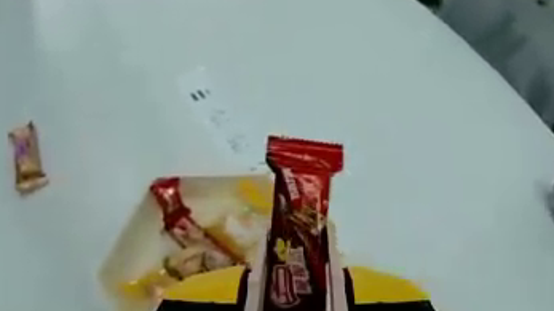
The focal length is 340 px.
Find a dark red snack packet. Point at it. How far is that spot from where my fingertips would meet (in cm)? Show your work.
Where the fingertips would meet: at (324, 250), depth: about 12.8 cm
Dark red snack packet: at (307, 165), depth: about 16.2 cm
Forward = object depth - fingertip depth = 16.2 - 12.8 = 3.4 cm
Right of the fingertips: about -0.6 cm
Down from the fingertips: about -3.0 cm
Total distance = sqrt(forward^2 + right^2 + down^2) = sqrt(3.4^2 + (-0.6)^2 + (-3.0)^2) = 4.6 cm
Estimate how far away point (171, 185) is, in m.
0.30
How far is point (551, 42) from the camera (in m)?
0.67
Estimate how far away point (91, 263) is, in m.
0.26
